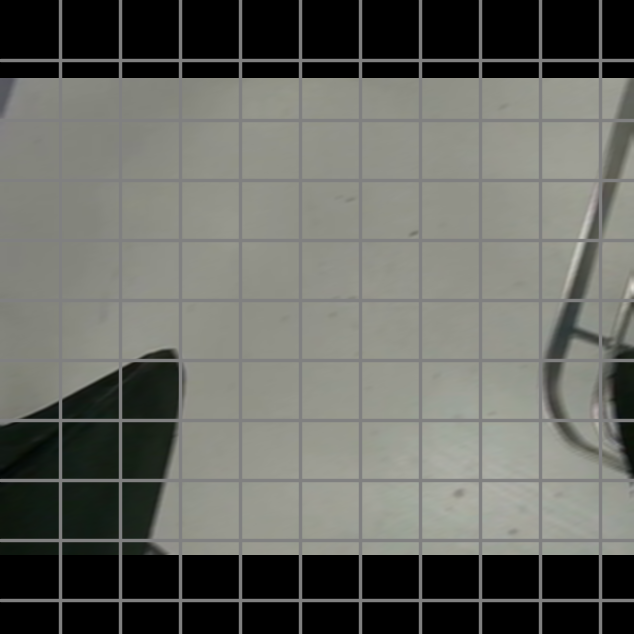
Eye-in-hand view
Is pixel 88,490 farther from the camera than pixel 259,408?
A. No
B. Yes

A.

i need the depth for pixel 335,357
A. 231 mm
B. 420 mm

B.

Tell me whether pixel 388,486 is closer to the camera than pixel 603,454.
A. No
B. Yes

A.

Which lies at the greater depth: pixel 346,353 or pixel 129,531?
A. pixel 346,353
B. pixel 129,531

A.

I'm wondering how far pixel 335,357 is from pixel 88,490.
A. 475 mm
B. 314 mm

B.

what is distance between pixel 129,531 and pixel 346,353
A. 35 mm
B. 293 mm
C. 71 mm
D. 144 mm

B.

